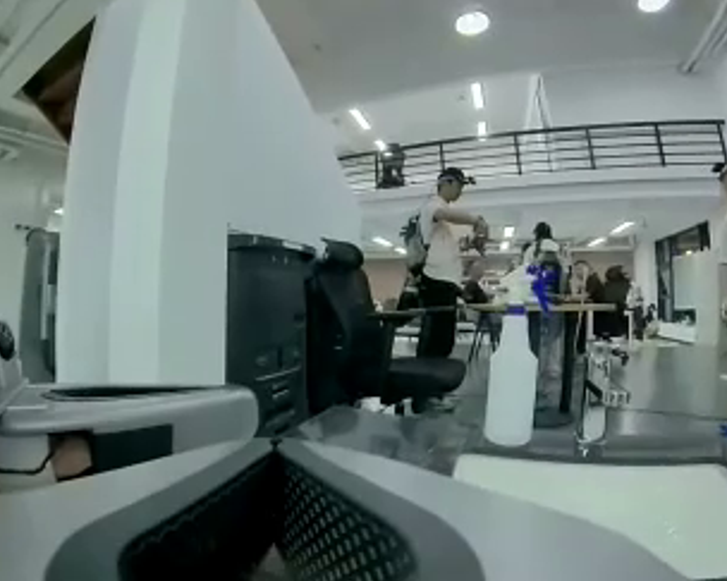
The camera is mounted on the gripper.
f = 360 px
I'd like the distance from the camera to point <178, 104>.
0.72 m
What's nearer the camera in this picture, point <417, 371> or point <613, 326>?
Point <417, 371>
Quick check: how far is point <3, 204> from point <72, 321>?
2.99 m
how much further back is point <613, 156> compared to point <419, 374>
3.58 m
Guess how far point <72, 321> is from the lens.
1.22 m
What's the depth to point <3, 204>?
2.54 m
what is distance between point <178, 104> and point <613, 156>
6.44 m
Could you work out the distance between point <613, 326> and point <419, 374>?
3.74 m
